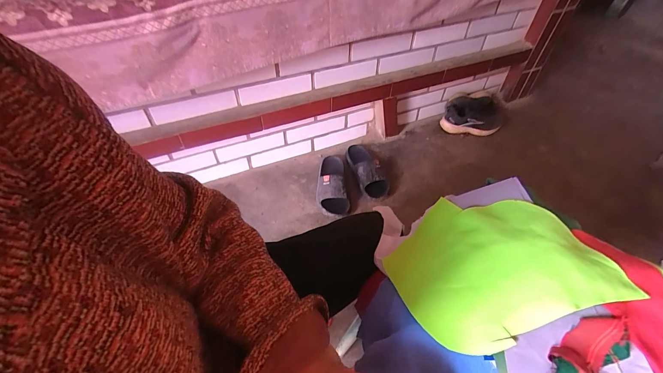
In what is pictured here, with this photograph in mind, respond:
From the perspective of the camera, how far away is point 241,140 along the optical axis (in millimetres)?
1003

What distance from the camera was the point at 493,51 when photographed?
1244mm

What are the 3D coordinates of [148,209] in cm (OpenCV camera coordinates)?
(-13.1, 1.7, 22.0)

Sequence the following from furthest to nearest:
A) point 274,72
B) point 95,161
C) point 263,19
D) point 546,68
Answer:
1. point 546,68
2. point 274,72
3. point 263,19
4. point 95,161

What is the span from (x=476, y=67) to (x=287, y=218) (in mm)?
940

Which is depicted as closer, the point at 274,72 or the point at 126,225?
the point at 126,225

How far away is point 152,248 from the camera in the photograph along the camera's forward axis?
23.6 centimetres

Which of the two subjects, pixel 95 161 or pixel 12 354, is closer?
pixel 12 354

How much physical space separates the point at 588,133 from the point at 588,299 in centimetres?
131.4

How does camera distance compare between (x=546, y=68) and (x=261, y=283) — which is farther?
(x=546, y=68)

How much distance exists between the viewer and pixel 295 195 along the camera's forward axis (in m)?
1.060

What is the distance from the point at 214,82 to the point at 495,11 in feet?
3.393

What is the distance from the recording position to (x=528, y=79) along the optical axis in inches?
54.82

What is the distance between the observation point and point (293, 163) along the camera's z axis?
115.5 centimetres

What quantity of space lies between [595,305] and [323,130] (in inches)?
38.66

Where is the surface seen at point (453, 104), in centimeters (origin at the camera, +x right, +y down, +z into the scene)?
(51.2, -34.3, 129.1)

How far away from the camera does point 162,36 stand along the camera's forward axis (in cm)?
65.5

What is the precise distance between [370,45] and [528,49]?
75.9 centimetres

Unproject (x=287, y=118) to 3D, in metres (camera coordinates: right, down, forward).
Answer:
(-0.140, -0.215, 0.972)

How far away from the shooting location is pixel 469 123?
4.174 feet

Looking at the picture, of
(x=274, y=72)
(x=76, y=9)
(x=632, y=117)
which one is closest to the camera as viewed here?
(x=76, y=9)

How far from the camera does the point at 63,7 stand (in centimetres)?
57.3

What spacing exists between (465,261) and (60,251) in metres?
0.331
